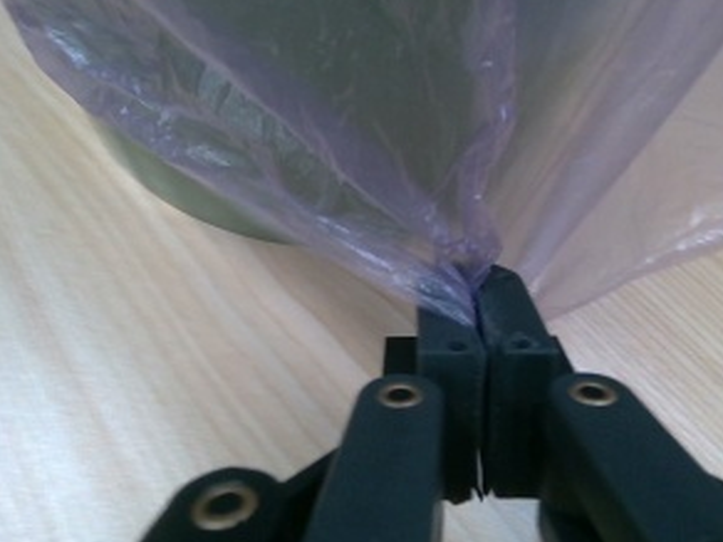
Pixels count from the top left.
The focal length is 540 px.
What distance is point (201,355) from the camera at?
14.3 cm.
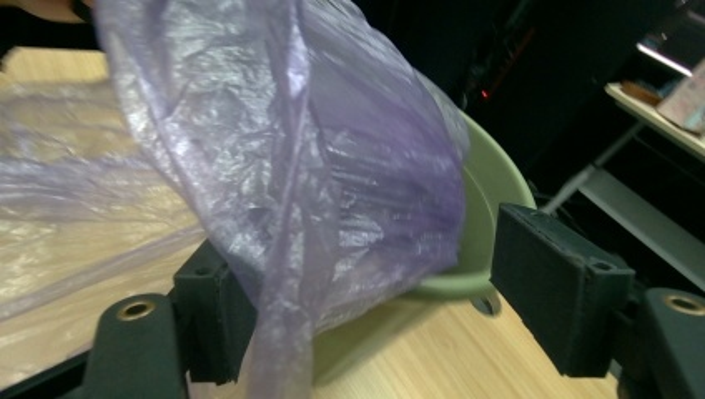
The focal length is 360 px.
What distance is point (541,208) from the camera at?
189.0 cm.
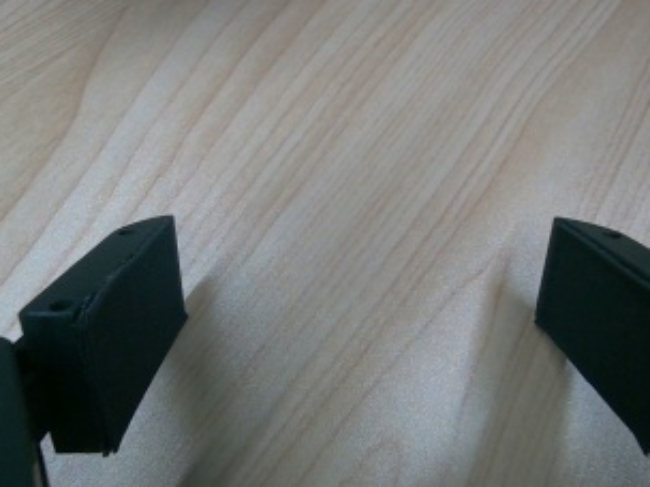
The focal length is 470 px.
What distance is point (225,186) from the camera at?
11.7 cm.
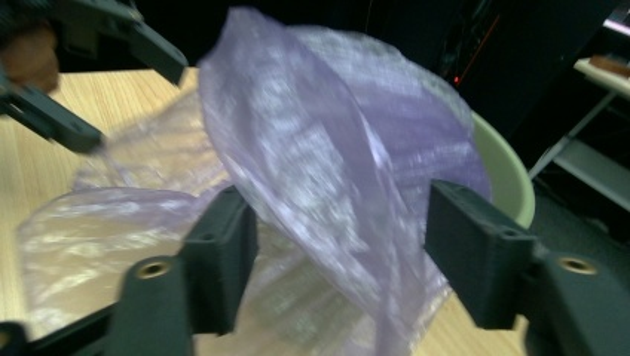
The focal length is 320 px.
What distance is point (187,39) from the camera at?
133.7 cm.
